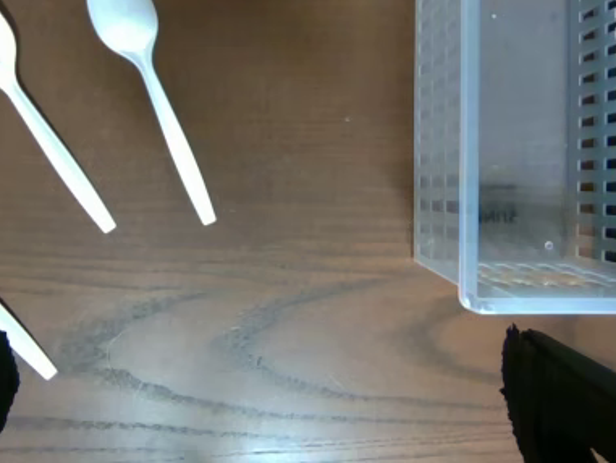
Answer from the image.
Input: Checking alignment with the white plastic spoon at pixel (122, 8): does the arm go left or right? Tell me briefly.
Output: My answer: left.
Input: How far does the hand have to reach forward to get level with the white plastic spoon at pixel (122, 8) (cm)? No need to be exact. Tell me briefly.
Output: Looks like 25 centimeters.
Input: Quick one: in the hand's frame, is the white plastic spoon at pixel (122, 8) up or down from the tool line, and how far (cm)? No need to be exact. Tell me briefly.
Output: Go 2 centimeters up.
